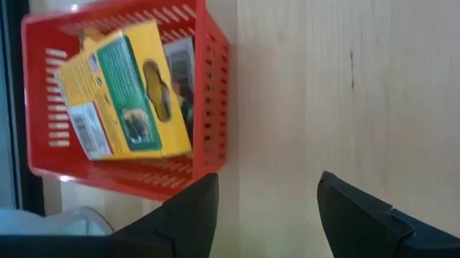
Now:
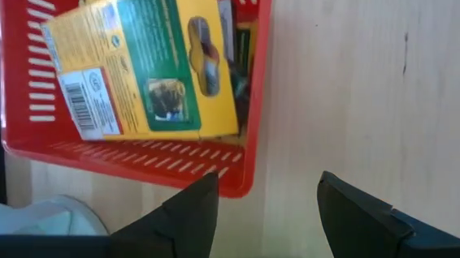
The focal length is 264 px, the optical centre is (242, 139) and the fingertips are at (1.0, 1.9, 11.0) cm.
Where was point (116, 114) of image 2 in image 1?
[107, 138]
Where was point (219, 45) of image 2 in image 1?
[167, 80]
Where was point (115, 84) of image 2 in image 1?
[103, 115]
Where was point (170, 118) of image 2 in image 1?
[141, 140]
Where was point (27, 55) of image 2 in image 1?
[46, 94]
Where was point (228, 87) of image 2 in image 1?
[179, 113]
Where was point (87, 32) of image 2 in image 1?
[81, 74]
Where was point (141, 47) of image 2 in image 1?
[115, 85]
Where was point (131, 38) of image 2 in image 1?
[108, 78]
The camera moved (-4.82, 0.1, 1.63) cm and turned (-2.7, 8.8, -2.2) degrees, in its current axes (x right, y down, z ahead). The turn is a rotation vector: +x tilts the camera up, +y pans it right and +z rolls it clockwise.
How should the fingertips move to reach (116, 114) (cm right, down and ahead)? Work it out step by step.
Match in image 1: (107, 138)
Lens distortion: small
Without the rotation = (107, 138) rotated by (2.7, -8.8, 2.2) degrees = (51, 118)
Parallax in x = 51 - 116 = -65 px
Pixels from centre = 51 - 242 = -191 px
Depth = (focal length × move right - pixels from centre × move ahead) / parallax = (264 × (-4.82) - (-191) × 1.63) / (-65) = (-1272.48 - (-311.33)) / (-65) = -961.15 / (-65) = 14.8 cm
Right of the camera = (x - centre x) × depth / focal length = (116 - 242) × 14.8 / 264 = -7.1 cm
Down from the camera = (y - centre y) × depth / focal length = (114 - 139) × 14.8 / 264 = -1.4 cm
Offset = (right, down, depth) - fingertips = (-7.1, -1.4, 14.8) - (1.0, 1.9, 11.0) = (-8.1, -3.3, 3.8) cm
Between the fingers? no
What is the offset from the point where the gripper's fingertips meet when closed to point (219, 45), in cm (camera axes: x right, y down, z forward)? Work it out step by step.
Match in image 1: (167, 80)
Lens distortion: small
Without the rotation = (167, 80) rotated by (2.7, -8.8, 2.2) degrees = (122, 59)
Parallax in x = 122 - 219 = -97 px
Pixels from centre = 122 - 242 = -120 px
Depth = (focal length × move right - pixels from centre × move ahead) / parallax = (264 × (-4.82) - (-120) × 1.63) / (-97) = (-1272.48 - (-195.6)) / (-97) = -1076.88 / (-97) = 11.1 cm
Right of the camera = (x - centre x) × depth / focal length = (219 - 242) × 11.1 / 264 = -1.0 cm
Down from the camera = (y - centre y) × depth / focal length = (45 - 139) × 11.1 / 264 = -4.0 cm
Offset = (right, down, depth) - fingertips = (-1.0, -4.0, 11.1) - (1.0, 1.9, 11.0) = (-2.0, -5.9, 0.1) cm
Between the fingers? no
